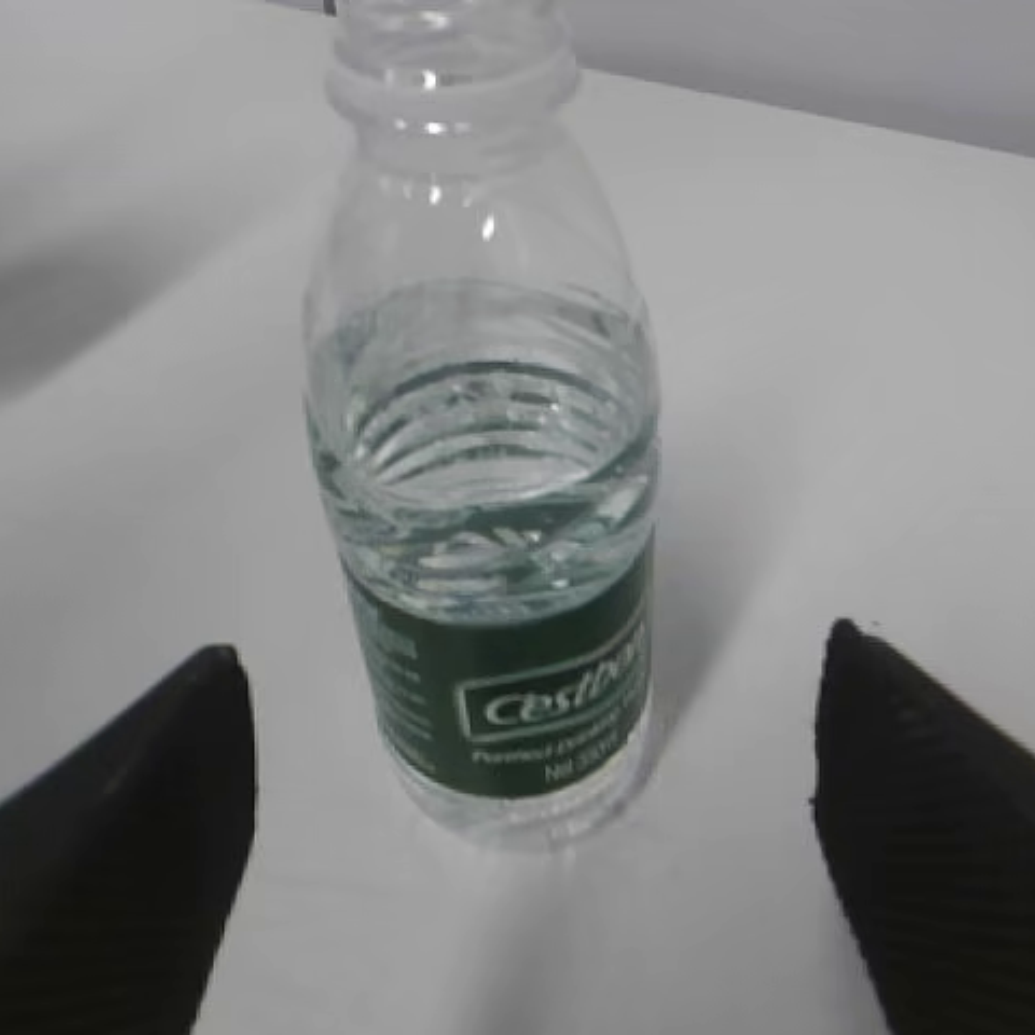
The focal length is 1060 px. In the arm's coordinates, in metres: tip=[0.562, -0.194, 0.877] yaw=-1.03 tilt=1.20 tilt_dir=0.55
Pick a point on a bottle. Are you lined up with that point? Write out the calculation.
Bottle: at (501, 520)
Going straight down, the gripper lands: below the image
Error right in the image: about -0.006 m
Error up in the image: about 0.047 m
Image right, in the arm's axes = (cos(yaw), sin(yaw)) = (cos(-1.03), sin(-1.03)) = (0.515, -0.857)
Image up, in the arm's axes = (-sin(yaw), cos(yaw)) = (0.857, 0.515)
Move = error right * image right + error up * image up = -0.006 * (0.515, -0.857) + 0.047 * (0.857, 0.515) = (0.037, 0.029) m
Target = tip + move = (0.562, -0.194) + (0.037, 0.029) = (0.599, -0.165) m
Distance to move = sqrt(0.037^2 + 0.029^2) = 0.047 m
Lined up (within 0.02 m)? 0.047 >= 0.02, so no
